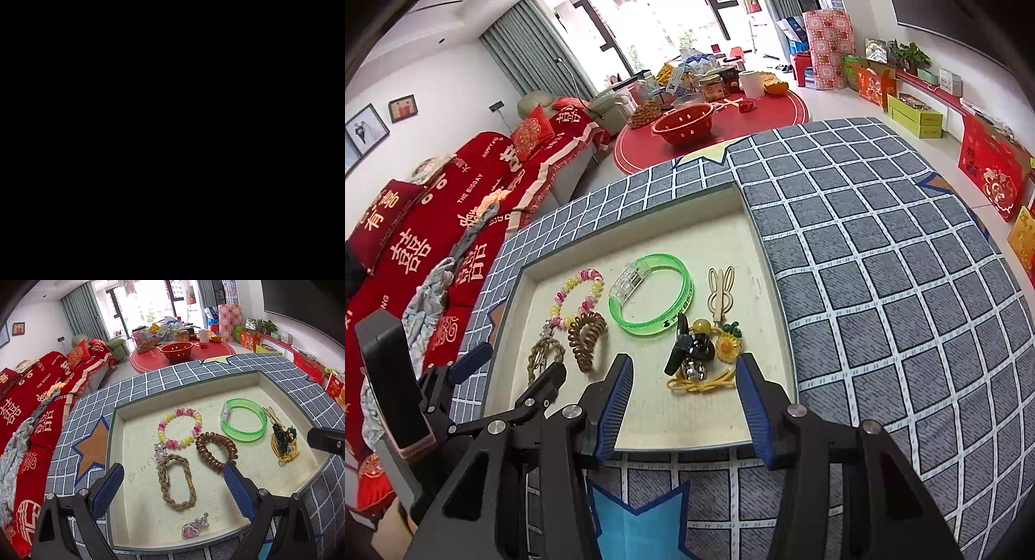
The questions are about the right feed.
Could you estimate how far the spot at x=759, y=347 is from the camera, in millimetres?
approx. 172 mm
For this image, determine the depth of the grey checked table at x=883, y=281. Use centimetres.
approx. 15.6 cm
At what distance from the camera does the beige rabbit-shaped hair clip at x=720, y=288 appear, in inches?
approx. 8.1 in
